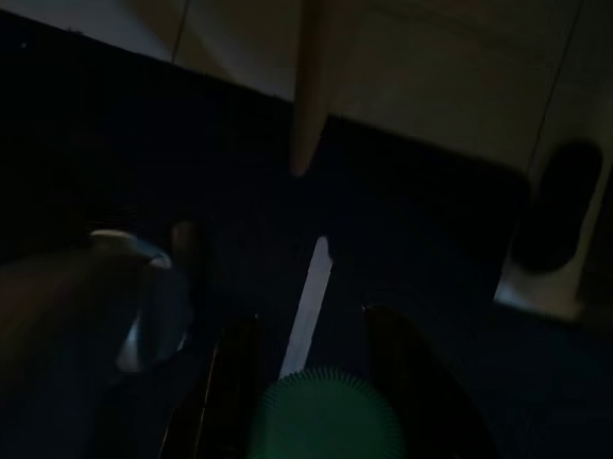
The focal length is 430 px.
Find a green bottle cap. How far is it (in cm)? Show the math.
Location: (327, 435)
Endpoints: (251, 438), (404, 438)
Apparent span = 404 − 251 = 153 px
Actual span ≈ 2.5 cm
Distance from the camera = focal length × actual span / apparent span = 430 × 2.5 / 153 = 7.0 cm
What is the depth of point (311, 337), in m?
0.64
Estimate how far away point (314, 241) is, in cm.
62.9
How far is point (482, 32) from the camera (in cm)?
60.0
